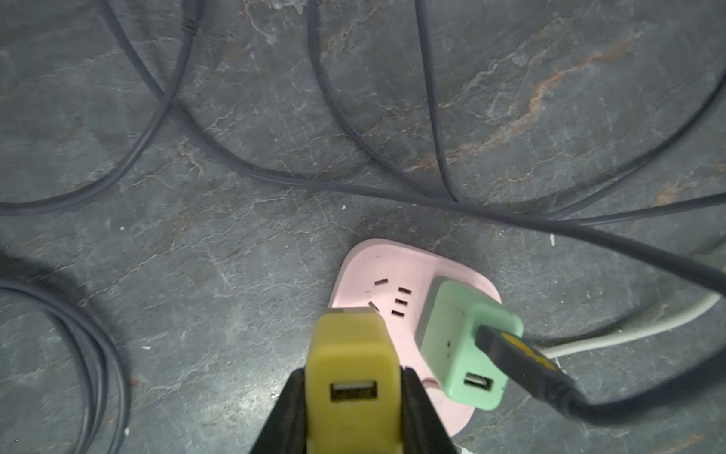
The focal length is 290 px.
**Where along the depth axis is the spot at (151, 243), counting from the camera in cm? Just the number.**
17.6

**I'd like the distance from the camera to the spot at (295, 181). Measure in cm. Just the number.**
18.1

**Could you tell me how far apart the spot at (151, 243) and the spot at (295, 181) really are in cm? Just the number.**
9.7

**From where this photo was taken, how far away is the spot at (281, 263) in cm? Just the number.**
18.5

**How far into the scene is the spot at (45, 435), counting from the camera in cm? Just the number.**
17.9

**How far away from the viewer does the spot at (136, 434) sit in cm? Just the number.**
18.4

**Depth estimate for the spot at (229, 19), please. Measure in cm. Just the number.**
17.0

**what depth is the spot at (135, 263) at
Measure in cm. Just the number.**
17.6

